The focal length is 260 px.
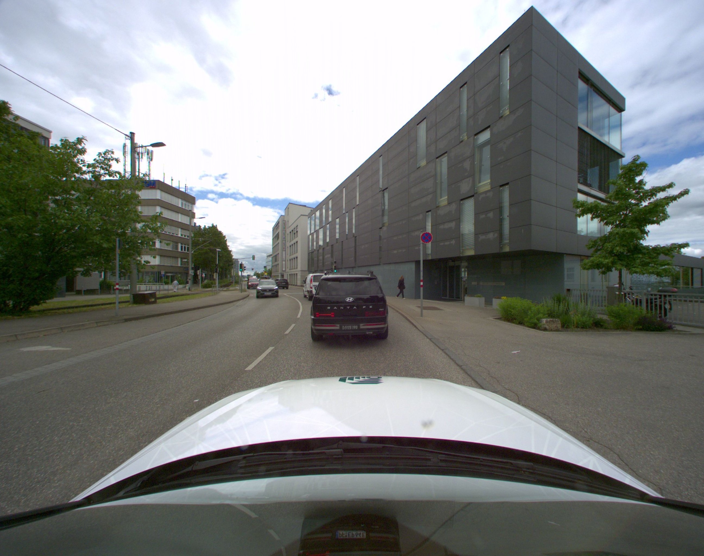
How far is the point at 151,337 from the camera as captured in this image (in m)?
7.60

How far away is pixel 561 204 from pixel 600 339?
8.81 meters

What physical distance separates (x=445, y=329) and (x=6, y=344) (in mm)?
10937

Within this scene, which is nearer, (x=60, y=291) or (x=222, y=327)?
(x=222, y=327)

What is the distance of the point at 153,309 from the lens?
1251 cm

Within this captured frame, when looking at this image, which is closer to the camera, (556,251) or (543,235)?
(543,235)

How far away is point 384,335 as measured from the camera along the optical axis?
6326 mm

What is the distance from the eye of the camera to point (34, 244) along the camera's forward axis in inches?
354

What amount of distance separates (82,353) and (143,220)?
731cm

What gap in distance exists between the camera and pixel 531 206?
11371mm

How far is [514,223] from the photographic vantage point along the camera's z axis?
12.0 metres

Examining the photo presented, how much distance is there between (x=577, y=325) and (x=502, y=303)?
2200 millimetres

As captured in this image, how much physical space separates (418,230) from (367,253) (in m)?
7.99

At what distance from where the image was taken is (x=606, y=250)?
28.4 ft

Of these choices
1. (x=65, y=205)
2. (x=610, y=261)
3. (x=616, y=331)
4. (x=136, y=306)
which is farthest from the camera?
(x=136, y=306)

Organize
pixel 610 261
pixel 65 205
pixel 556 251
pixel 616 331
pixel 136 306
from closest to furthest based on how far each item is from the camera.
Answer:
pixel 616 331 < pixel 610 261 < pixel 65 205 < pixel 556 251 < pixel 136 306

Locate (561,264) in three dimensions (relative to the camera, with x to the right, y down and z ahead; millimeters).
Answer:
(10362, -600, 13367)

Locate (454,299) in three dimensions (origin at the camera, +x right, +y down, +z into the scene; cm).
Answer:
(694, 161, 1875)

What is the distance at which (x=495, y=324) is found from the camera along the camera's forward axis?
327 inches

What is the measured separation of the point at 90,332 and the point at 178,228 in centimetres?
6201

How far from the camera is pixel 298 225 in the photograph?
184 feet

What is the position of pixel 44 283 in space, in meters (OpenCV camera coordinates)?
(-11.63, 0.27, 9.81)

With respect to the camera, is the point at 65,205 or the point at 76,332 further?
the point at 65,205
